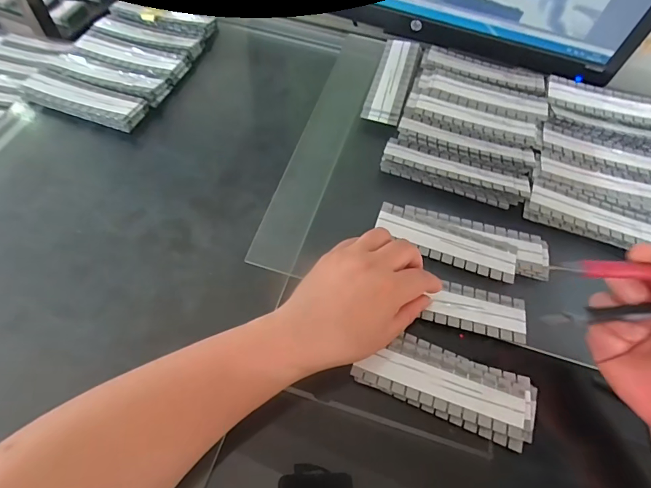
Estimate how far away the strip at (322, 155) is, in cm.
42.5
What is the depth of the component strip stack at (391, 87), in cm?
45.5
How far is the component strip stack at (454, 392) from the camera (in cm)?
30.2
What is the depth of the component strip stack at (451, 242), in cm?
36.5
